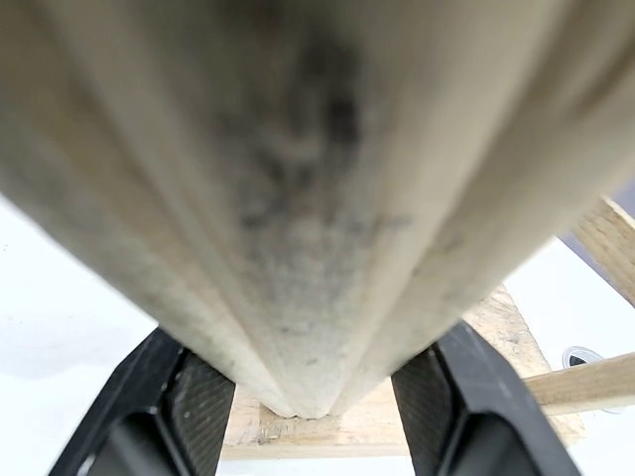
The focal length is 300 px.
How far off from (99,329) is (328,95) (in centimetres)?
22.6

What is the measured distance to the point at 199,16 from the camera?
2.6 centimetres

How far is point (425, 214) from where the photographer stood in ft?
0.123

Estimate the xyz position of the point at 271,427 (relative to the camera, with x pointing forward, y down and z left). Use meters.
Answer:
(0.116, 0.066, 0.017)

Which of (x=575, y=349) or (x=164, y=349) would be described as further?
(x=575, y=349)

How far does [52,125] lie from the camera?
0.104 ft

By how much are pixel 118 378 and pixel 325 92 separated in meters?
0.065

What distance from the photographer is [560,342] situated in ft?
0.777

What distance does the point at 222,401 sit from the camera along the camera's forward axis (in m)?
0.074

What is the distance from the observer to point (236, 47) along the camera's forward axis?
27mm

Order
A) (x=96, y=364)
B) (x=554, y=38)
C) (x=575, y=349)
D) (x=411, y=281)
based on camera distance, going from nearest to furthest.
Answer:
(x=554, y=38)
(x=411, y=281)
(x=96, y=364)
(x=575, y=349)

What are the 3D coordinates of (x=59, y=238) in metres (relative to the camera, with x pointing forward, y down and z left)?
(0.040, -0.002, 0.034)

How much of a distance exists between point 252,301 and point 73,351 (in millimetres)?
199

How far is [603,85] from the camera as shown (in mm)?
29

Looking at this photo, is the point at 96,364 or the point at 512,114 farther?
the point at 96,364

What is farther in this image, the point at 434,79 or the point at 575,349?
the point at 575,349

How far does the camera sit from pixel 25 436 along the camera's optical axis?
0.155m

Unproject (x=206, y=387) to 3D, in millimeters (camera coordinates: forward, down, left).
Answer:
(67, 29, 24)

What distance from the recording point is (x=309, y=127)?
3.1 centimetres

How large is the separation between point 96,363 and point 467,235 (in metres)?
0.219

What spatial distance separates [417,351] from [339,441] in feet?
0.238

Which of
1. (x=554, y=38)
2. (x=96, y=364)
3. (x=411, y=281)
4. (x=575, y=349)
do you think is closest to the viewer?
(x=554, y=38)
